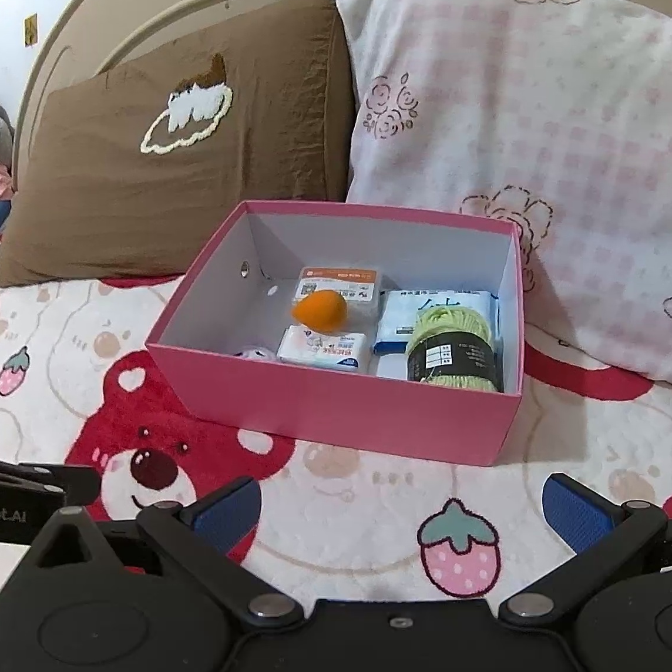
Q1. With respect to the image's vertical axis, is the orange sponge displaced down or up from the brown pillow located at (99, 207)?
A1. Down.

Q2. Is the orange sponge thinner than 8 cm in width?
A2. Yes.

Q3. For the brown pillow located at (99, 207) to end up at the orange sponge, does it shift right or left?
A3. Right.

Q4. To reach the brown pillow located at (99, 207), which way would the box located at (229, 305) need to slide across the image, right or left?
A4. Left.

